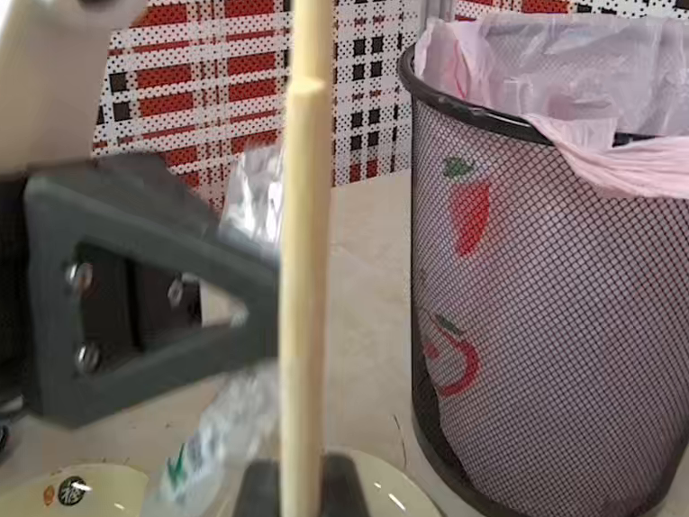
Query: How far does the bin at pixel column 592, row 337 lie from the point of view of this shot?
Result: 351 millimetres.
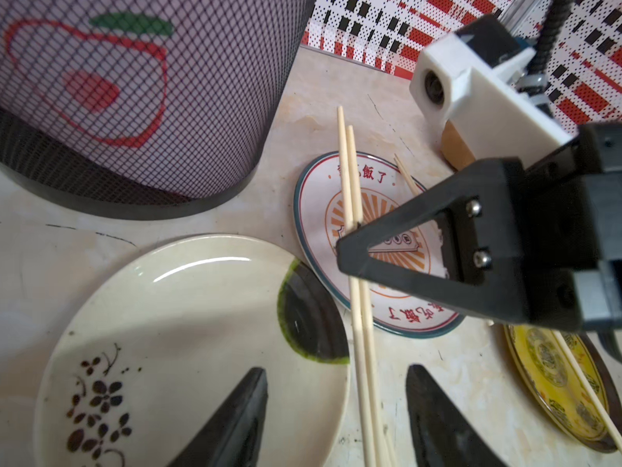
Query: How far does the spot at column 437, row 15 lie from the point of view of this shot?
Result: 544 millimetres.
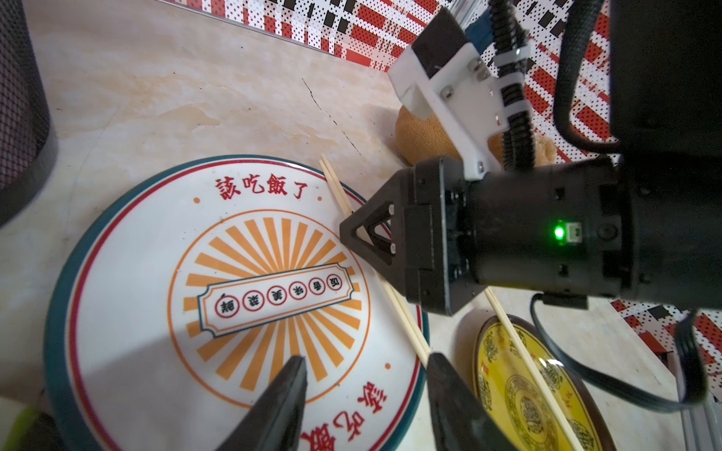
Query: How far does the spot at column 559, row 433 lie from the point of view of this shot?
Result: 214 millimetres.
